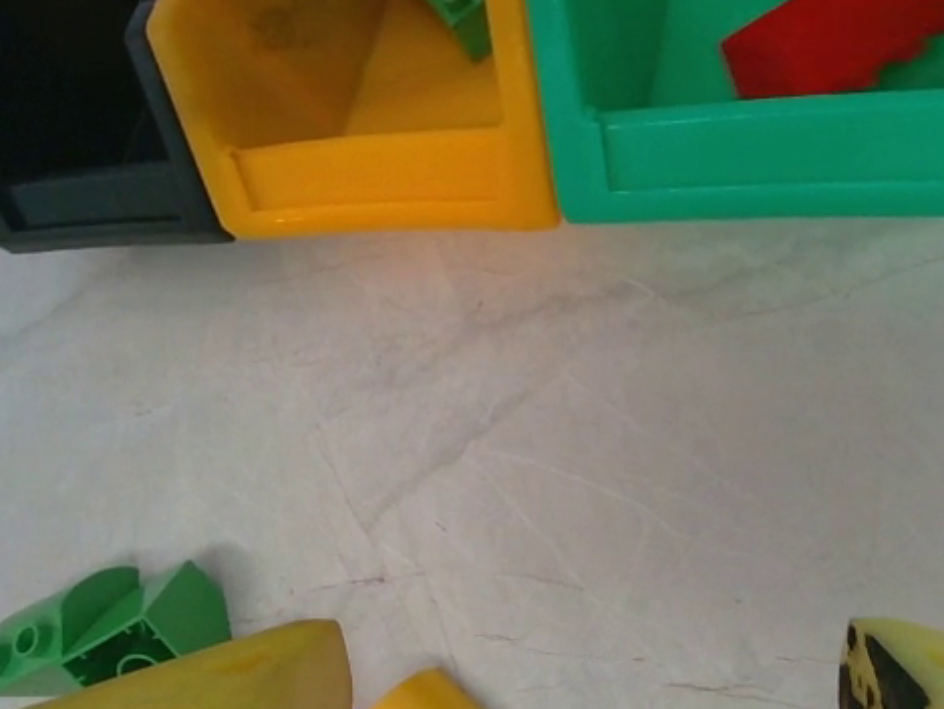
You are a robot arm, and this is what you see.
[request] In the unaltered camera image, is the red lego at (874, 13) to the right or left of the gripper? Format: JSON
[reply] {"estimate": "right"}
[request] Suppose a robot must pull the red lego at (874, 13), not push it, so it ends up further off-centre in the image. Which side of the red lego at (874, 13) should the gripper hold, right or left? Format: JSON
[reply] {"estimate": "right"}
